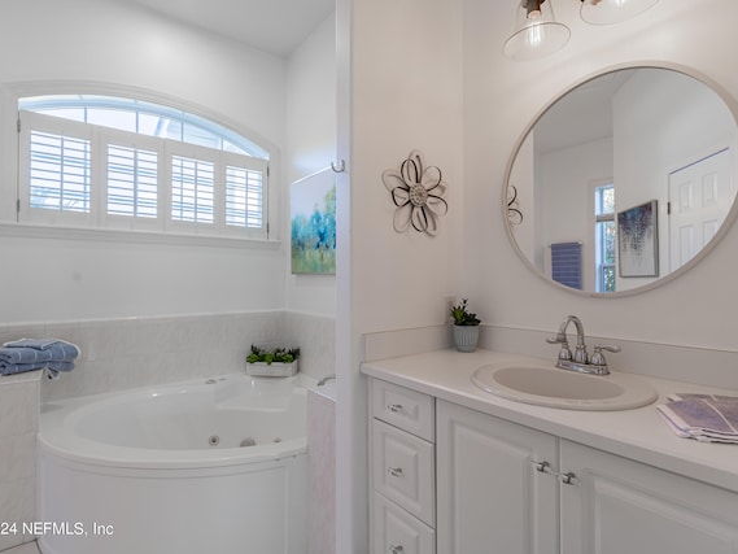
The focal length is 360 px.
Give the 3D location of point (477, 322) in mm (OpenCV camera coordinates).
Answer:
(490, 203, 1578)

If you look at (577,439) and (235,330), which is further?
(235,330)

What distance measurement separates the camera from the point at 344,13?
4.59ft

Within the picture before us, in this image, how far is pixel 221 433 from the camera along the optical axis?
8.23ft

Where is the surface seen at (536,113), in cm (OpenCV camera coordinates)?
(70, -68, 147)

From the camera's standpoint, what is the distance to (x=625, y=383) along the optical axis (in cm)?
107

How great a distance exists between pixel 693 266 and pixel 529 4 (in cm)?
103

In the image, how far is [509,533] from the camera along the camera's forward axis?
92 cm

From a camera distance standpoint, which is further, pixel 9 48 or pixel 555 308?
pixel 9 48

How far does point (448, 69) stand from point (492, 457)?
1.68 m

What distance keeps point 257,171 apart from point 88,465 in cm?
223

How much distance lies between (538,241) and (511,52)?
0.72 m

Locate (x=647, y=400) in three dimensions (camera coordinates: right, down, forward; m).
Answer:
(0.73, 0.32, 0.90)

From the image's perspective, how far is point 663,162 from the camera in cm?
115

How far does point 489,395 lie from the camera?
0.99 m

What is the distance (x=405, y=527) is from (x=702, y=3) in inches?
75.8

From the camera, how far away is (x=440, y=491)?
1.10 m

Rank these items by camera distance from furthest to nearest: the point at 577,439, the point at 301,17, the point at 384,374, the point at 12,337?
the point at 301,17, the point at 12,337, the point at 384,374, the point at 577,439

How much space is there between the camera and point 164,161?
2.65 meters

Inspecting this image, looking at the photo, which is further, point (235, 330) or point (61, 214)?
point (235, 330)

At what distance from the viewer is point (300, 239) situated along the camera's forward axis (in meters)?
2.83

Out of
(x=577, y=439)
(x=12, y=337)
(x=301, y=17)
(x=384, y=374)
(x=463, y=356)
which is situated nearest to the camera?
(x=577, y=439)

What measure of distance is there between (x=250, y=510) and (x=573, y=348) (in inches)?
61.8
